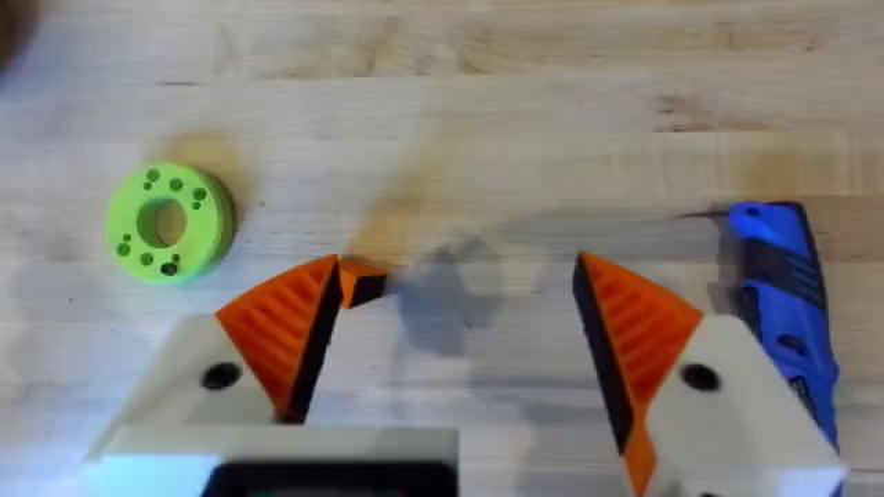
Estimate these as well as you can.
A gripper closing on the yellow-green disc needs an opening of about 9.3 cm.
